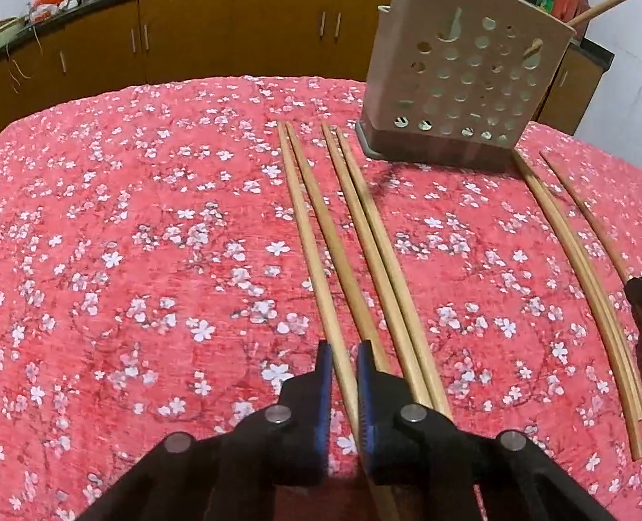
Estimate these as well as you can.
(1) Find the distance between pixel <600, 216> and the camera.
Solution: It's roughly 22.8cm from the lens.
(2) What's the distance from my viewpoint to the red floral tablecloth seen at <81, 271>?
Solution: 14.2cm from the camera.
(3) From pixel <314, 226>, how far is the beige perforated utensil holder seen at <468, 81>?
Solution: ~14.3cm
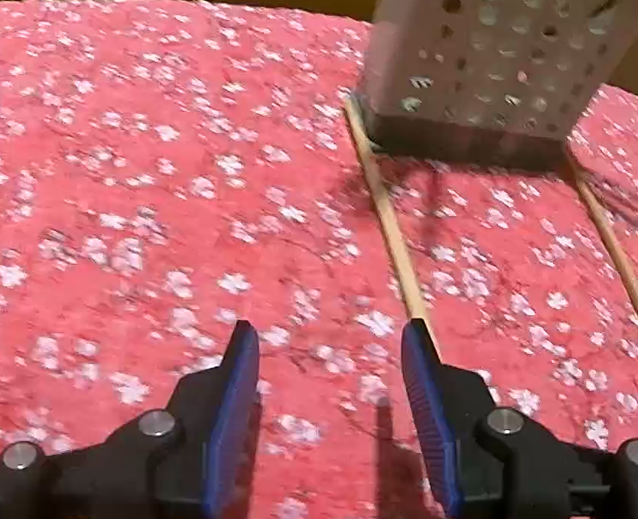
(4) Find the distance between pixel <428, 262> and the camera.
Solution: It's roughly 20.2cm from the lens.
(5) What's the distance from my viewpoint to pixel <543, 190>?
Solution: 25.1cm from the camera.
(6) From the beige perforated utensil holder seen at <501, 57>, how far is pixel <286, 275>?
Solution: ~14.4cm
